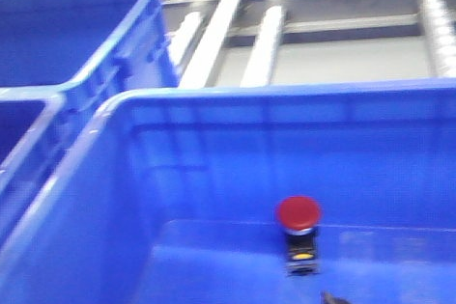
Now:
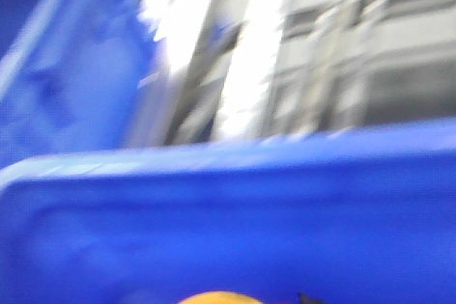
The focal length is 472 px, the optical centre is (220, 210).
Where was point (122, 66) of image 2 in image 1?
[158, 82]
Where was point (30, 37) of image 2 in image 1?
[119, 35]
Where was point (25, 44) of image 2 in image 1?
[116, 38]
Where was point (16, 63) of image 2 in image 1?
[111, 47]
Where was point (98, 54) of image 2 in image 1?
[147, 67]
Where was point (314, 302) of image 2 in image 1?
on the gripper
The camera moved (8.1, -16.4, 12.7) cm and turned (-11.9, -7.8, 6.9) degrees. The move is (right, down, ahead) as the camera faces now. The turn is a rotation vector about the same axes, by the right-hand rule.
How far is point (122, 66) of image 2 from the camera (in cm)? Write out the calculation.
In image 1: (158, 82)
Lens distortion: small
Corrected for the turn = (158, 82) rotated by (11.9, 7.8, -6.9) degrees = (198, -24)
Shift in y = -24 - 66 = -90 px
Pixels from centre = -24 - 210 = -234 px
Depth = (focal length * move down - pixels from centre * move ahead) / shift = (472 * (-16.4) - (-234) * 12.7) / (-90) = (-7740.8 - (-2971.8)) / (-90) = -4769 / (-90) = 53.0 cm
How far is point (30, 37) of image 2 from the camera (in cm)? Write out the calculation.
In image 1: (119, 35)
Lens distortion: small
Corrected for the turn = (119, 35) rotated by (11.9, 7.8, -6.9) degrees = (150, -70)
Shift in x = 150 - 30 = 120 px
Pixels from centre = 150 - 220 = -70 px
Depth = (focal length * move right - pixels from centre * move ahead) / shift = (472 * 8.1 - (-70) * 12.7) / 120 = (3823.2 - (-889)) / 120 = 4712.2 / 120 = 39.3 cm
